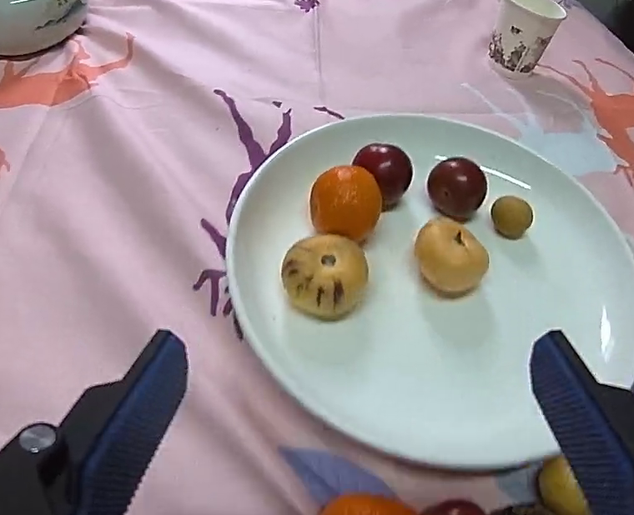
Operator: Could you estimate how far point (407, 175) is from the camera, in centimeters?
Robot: 32.4 centimeters or so.
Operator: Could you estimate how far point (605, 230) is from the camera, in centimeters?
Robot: 31.4 centimeters or so.
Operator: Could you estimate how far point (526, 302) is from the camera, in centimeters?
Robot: 30.2 centimeters or so.
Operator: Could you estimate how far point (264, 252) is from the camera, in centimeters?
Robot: 29.3 centimeters or so.
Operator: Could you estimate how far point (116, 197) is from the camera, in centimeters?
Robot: 33.1 centimeters or so.
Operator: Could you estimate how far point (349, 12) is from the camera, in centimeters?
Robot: 52.9 centimeters or so.
